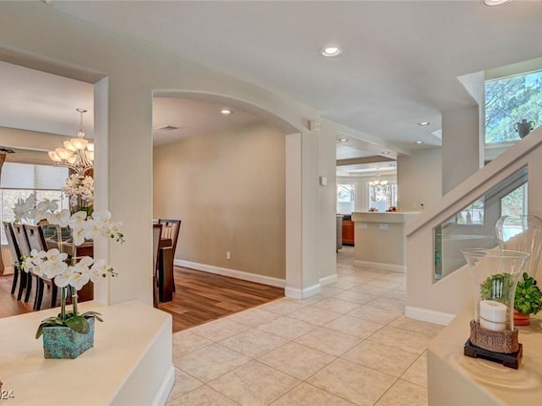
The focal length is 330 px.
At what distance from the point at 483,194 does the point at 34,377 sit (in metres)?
3.58

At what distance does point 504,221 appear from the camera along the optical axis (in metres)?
2.53

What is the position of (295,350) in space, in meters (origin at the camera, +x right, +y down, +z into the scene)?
(0.21, 1.23, 2.72)

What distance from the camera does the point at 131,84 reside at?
2.49 metres

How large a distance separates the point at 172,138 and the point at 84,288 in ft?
11.7

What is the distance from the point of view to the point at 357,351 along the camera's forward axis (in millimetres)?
2699

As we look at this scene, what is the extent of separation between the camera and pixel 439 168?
7537mm

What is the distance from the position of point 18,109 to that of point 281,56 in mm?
3841

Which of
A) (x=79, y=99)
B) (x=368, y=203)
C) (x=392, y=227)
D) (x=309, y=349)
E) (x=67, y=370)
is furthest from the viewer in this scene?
(x=368, y=203)

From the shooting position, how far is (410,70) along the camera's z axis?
3.19m

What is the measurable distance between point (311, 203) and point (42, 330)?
335cm

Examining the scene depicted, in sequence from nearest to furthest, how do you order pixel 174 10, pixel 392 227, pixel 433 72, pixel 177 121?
pixel 174 10, pixel 433 72, pixel 177 121, pixel 392 227

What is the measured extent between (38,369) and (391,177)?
479 inches

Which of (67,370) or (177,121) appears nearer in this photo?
(67,370)

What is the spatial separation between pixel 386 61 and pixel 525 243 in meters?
1.85

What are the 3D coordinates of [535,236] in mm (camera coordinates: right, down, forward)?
(1719, 218, 2150)

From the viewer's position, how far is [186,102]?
13.7 feet

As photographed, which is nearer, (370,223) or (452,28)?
(452,28)

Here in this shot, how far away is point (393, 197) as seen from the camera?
40.0 feet

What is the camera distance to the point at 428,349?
149cm

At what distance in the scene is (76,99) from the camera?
403 centimetres

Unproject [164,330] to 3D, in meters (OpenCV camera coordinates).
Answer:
(-0.68, 0.81, 2.07)
